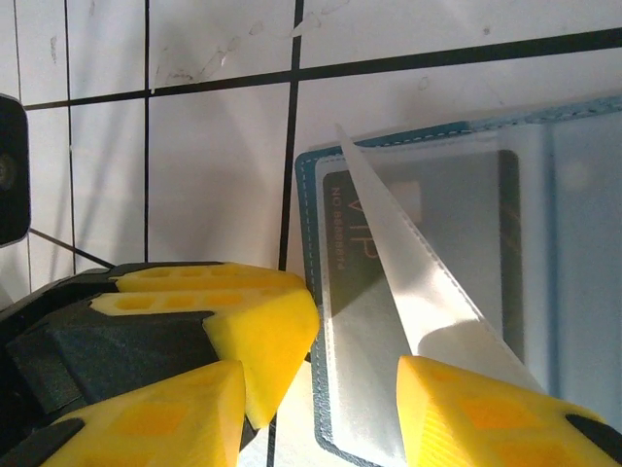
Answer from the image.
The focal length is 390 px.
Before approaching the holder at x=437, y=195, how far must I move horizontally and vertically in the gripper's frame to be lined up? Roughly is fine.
The gripper should go 3 cm right and 4 cm up.
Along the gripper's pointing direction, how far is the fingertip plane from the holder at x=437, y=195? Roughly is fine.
Around 2 cm to go.
